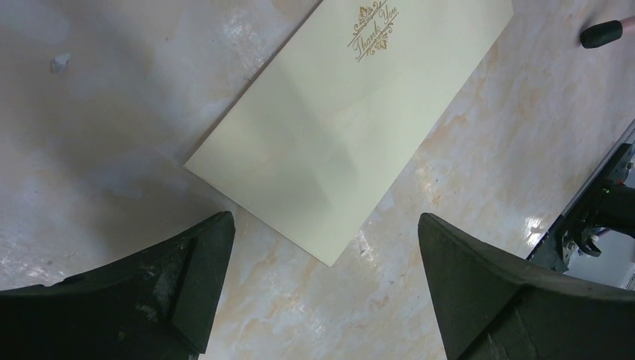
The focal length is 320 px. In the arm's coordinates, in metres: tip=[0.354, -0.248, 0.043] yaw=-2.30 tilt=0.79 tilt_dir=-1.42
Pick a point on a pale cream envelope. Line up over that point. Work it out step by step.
Pale cream envelope: at (305, 154)
Going straight down, the gripper lands at: (294, 204)
Gap right in the picture ≈ 0.006 m
Gap up in the picture ≈ 0.027 m
Picture right, in the arm's axes = (cos(yaw), sin(yaw)) = (cos(-2.30), sin(-2.30)) = (-0.666, -0.746)
Picture up, in the arm's axes = (-sin(yaw), cos(yaw)) = (0.746, -0.666)
Move = gap right · picture right + gap up · picture up = 0.006 · (-0.666, -0.746) + 0.027 · (0.746, -0.666) = (0.016, -0.022) m
New position = tip + move = (0.354, -0.248) + (0.016, -0.022) = (0.370, -0.270) m
Distance to move = √(0.016² + (-0.022)²) = 0.027 m
Lined up to begin with (within 0.02 m)? 0.027 ≥ 0.02, so no
